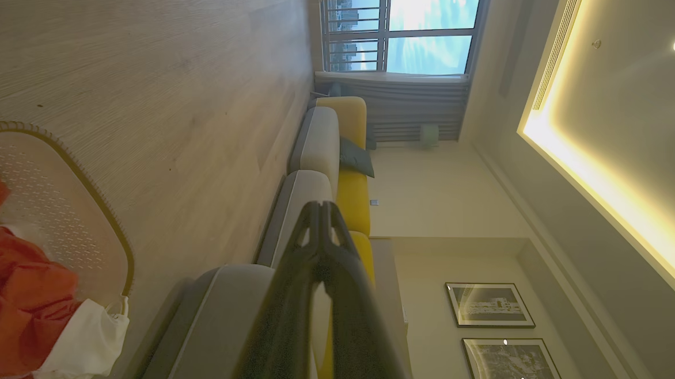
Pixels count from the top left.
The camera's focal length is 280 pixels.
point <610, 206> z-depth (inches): 94.2
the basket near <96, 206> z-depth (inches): 15.0
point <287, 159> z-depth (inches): 85.0
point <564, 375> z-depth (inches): 80.2
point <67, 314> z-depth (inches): 13.8
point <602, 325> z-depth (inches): 81.1
